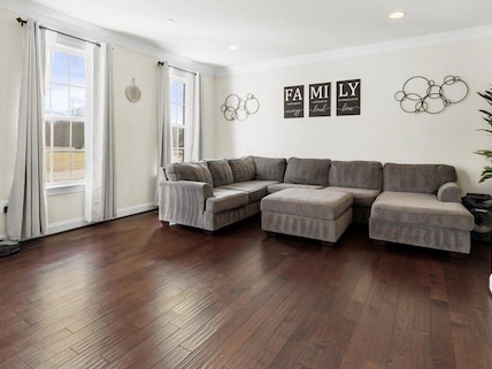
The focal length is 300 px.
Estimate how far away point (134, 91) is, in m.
4.615
